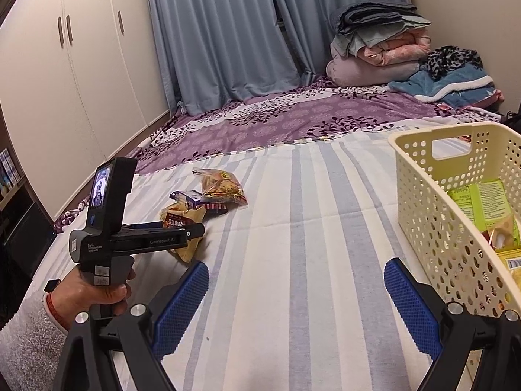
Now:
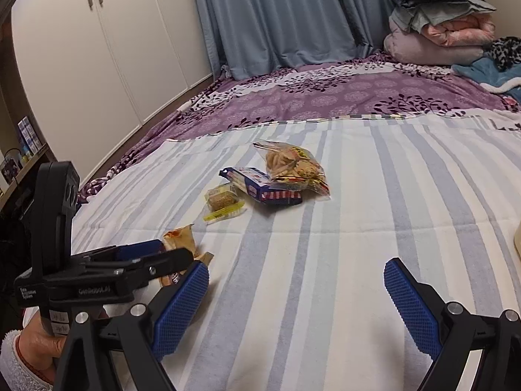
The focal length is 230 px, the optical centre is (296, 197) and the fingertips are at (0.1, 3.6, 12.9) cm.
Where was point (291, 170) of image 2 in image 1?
[217, 187]
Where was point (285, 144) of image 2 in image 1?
[215, 170]
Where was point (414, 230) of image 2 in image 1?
[305, 221]
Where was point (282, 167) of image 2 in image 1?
[212, 186]
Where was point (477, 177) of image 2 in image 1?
[372, 175]
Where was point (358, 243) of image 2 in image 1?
[261, 235]
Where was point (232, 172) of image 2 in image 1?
[178, 194]
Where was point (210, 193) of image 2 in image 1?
[163, 212]
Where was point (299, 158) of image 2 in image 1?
[223, 179]
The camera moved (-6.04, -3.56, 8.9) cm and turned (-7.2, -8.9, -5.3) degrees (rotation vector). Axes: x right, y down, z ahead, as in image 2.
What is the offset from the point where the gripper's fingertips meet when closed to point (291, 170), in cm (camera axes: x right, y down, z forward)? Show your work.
In image 1: (217, 187)
Lens distortion: too large to triangulate
Depth by eye ≈ 26.5 cm
Right of the camera = (x - centre x) * depth / focal length = (291 - 296) * 26.5 / 230 = -0.6 cm
Down from the camera = (y - centre y) * depth / focal length = (170 - 197) * 26.5 / 230 = -3.1 cm
Offset = (right, down, depth) - fingertips = (-0.6, -3.1, 26.5) - (0.1, 3.6, 12.9) = (-0.7, -6.7, 13.6) cm
If I closed now, would that point be between the fingertips? no
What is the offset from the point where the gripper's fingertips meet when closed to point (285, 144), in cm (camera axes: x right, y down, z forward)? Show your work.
In image 1: (215, 170)
Lens distortion: too large to triangulate
Depth by eye ≈ 29.8 cm
Right of the camera = (x - centre x) * depth / focal length = (285 - 296) * 29.8 / 230 = -1.4 cm
Down from the camera = (y - centre y) * depth / focal length = (144 - 197) * 29.8 / 230 = -6.9 cm
Offset = (right, down, depth) - fingertips = (-1.4, -6.9, 29.8) - (0.1, 3.6, 12.9) = (-1.5, -10.5, 16.9) cm
If I closed now, would that point be between the fingertips? no
